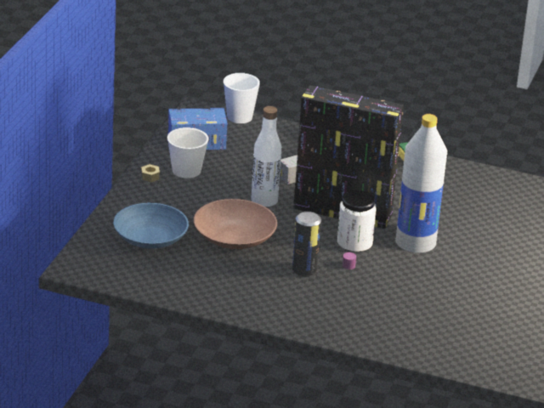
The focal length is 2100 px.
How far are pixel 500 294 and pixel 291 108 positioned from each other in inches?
92.11

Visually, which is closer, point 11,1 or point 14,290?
point 14,290

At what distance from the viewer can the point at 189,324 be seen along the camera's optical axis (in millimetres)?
4316

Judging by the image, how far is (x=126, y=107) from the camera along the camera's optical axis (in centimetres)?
662.3

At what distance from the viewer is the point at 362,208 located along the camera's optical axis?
176.28 inches

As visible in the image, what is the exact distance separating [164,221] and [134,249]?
4.53 inches

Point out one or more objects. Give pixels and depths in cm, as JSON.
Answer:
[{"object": "cup", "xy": [240, 97], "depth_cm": 493.1}, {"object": "box", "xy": [201, 122], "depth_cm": 483.1}]

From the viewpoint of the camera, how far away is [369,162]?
4549 mm

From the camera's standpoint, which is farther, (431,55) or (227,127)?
(431,55)

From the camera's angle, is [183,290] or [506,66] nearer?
[183,290]

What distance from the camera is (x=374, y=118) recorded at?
4.490m

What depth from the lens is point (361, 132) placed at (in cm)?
451.6

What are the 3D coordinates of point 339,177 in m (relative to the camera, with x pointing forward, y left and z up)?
(4.591, -0.148, 0.058)

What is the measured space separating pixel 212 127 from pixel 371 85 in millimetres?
2067

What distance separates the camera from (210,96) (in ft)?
22.030

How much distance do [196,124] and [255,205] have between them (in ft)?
1.052

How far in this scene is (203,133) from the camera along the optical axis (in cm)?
476.0

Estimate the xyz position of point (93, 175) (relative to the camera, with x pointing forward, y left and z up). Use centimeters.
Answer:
(514.5, 43.6, 7.0)
